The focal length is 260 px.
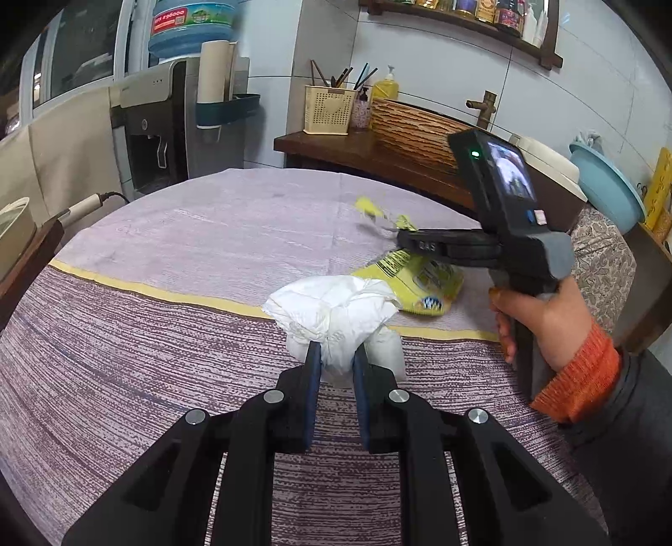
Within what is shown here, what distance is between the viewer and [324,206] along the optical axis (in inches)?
12.77

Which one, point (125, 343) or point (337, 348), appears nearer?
point (337, 348)

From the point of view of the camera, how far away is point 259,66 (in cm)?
52.4

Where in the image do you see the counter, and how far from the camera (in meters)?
(147,336), 0.158 meters

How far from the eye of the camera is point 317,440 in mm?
135

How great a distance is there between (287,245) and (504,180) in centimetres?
20.4

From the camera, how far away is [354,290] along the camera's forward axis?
12.6cm

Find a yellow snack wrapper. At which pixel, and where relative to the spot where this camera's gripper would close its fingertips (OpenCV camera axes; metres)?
[420, 281], offset (0.080, -0.035, 0.108)

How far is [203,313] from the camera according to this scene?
18.4 cm

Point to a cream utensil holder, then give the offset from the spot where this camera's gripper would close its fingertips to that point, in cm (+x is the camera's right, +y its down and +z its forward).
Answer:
(330,109), offset (-1.9, -53.2, 49.6)

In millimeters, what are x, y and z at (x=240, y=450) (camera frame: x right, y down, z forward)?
(-25, 43, 52)

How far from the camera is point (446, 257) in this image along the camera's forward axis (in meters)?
0.17

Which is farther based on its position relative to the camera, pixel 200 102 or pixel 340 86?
pixel 340 86

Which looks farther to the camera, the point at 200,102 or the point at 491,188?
the point at 200,102

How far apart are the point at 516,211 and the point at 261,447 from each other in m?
0.18

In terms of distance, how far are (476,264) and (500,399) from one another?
120mm

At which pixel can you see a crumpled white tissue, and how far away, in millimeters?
(336, 311), 117 millimeters

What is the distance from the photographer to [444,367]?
0.604 ft

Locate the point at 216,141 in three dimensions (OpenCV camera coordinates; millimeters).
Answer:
(-319, -371, 555)

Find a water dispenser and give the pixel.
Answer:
[167,125]

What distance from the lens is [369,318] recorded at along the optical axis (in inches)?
4.50

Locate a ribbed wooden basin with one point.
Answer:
(415,130)

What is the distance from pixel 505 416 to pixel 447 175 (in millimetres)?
554
